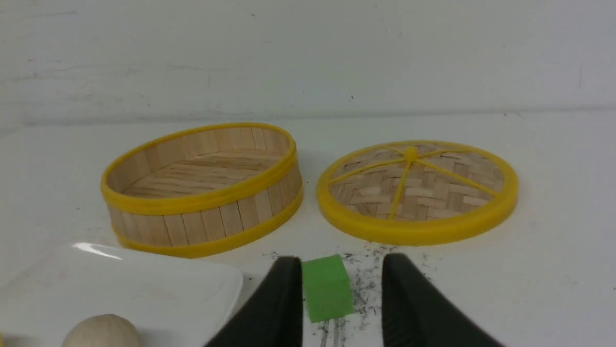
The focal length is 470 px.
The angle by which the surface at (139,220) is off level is 87 deg.
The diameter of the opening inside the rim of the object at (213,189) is 8.6 in.
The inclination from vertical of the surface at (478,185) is 76 deg.
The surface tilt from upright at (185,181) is 89 deg.
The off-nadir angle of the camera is 65 deg.
